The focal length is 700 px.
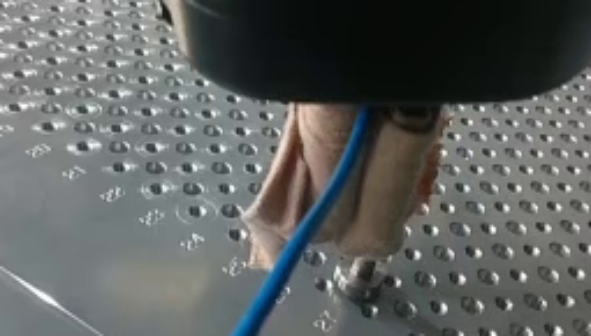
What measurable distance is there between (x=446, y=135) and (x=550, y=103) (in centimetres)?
9.2

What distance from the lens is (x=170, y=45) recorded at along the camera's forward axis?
1.274ft

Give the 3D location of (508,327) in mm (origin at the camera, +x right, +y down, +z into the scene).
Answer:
(80, 60, 263)

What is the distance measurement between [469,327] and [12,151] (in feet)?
0.636

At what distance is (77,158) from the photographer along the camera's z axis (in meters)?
0.295

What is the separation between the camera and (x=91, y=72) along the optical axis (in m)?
0.350

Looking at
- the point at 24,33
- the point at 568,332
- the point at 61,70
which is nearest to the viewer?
the point at 568,332

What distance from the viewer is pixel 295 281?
262 millimetres

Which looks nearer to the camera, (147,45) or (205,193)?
(205,193)

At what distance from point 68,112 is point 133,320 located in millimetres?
126

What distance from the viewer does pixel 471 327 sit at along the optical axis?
0.259m

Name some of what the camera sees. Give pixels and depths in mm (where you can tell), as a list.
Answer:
- blue cable [276,279]
- bench [580,323]: 273 mm

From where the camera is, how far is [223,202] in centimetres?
29.0

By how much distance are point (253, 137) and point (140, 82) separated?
0.070 meters

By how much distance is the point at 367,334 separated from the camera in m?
0.248

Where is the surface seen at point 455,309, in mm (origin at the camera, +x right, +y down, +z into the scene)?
(61, 54, 265)

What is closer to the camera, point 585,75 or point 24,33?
point 24,33

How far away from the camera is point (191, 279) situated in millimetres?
253
